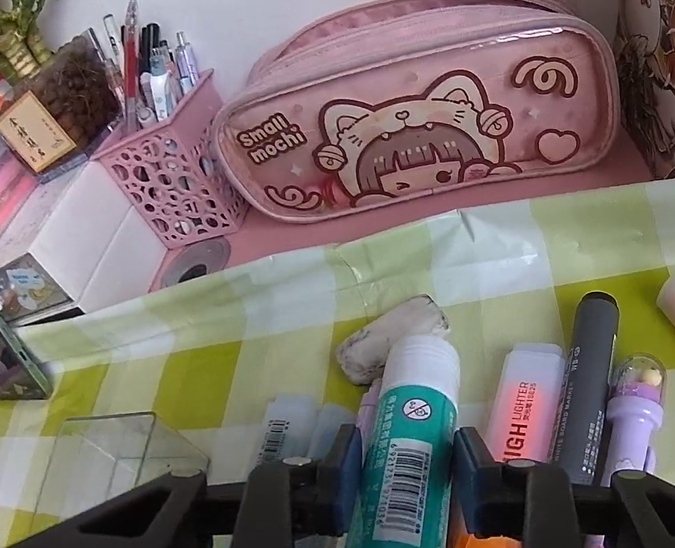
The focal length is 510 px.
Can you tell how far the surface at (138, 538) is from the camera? 63 millimetres or so.
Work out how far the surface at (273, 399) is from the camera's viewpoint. 237 millimetres or so.
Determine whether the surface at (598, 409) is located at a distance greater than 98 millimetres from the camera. Yes.
